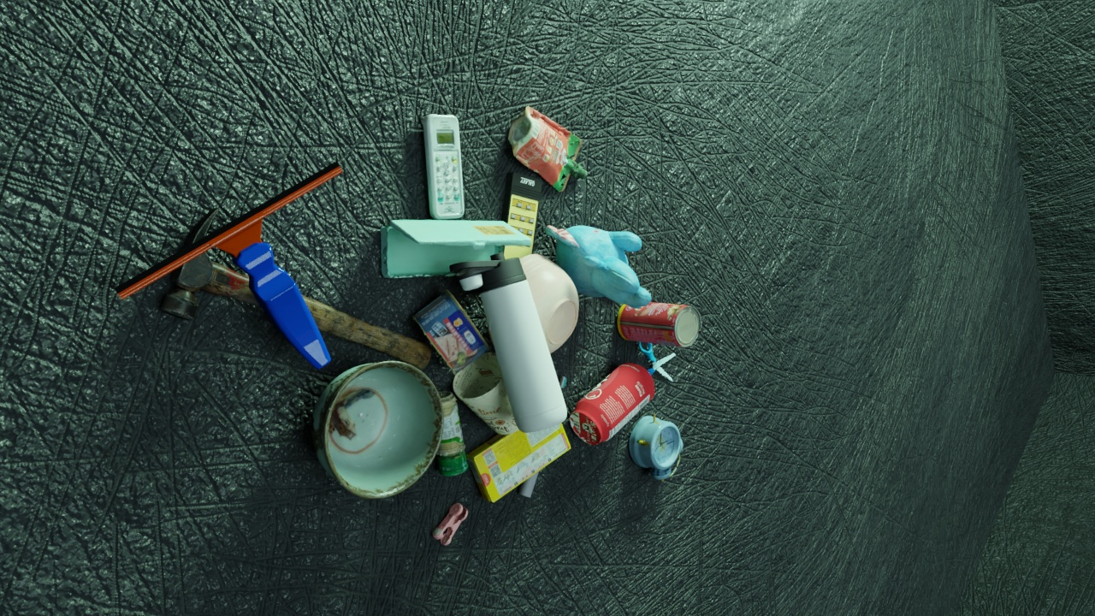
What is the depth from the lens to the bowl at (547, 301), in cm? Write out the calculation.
Opposite edges: (532, 253), (562, 345)
Physical size parallel to the image plane ≈ 13.5 cm
Size in pixels = sqrt((562 - 532)^2 + (345 - 253)^2) = 97 px
Focal length ≈ 780 px
Distance = focal length * physical size / size in pixels = 780 * 13.5 / 97 = 108.6 cm
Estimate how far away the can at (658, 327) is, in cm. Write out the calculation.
Opposite edges: (616, 318), (699, 328)
Physical size parallel to the image plane ≈ 13.5 cm
Size in pixels = sqrt((699 - 616)^2 + (328 - 318)^2) = 84 px
Distance = focal length * physical size / size in pixels = 780 * 13.5 / 84 = 125.4 cm
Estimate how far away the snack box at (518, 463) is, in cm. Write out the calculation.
Opposite edges: (475, 480), (563, 425)
Physical size parallel to the image plane ≈ 14.9 cm
Size in pixels = sqrt((563 - 475)^2 + (480 - 425)^2) = 104 px
Distance = focal length * physical size / size in pixels = 780 * 14.9 / 104 = 111.8 cm
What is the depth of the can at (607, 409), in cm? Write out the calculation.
Opposite edges: (576, 435), (647, 370)
Physical size parallel to the image plane ≈ 15.2 cm
Size in pixels = sqrt((647 - 576)^2 + (435 - 370)^2) = 96 px
Distance = focal length * physical size / size in pixels = 780 * 15.2 / 96 = 123.5 cm
